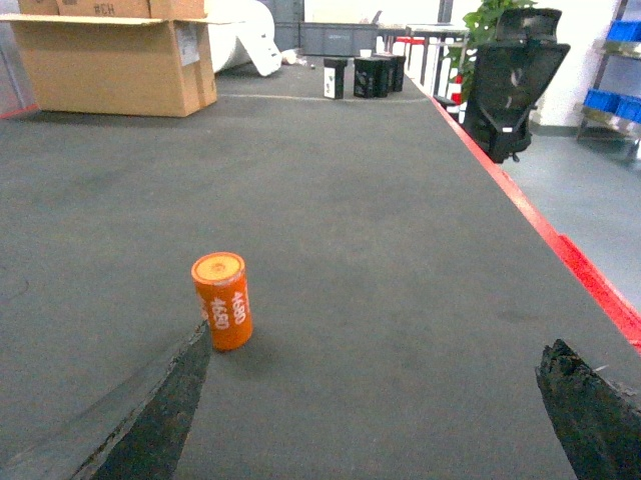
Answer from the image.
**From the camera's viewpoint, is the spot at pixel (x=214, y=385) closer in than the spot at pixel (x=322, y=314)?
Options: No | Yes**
Yes

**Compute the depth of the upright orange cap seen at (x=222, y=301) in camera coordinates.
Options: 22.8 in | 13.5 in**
13.5 in

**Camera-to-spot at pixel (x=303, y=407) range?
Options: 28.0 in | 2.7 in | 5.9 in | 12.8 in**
12.8 in

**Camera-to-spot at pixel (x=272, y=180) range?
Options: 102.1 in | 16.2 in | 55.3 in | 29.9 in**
29.9 in

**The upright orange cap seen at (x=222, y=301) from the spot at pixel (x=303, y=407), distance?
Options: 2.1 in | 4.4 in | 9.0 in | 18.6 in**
4.4 in

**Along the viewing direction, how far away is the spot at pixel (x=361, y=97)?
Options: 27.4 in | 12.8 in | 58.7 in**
58.7 in

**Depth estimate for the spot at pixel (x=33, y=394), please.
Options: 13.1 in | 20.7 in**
13.1 in

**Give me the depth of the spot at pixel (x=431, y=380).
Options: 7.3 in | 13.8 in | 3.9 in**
13.8 in

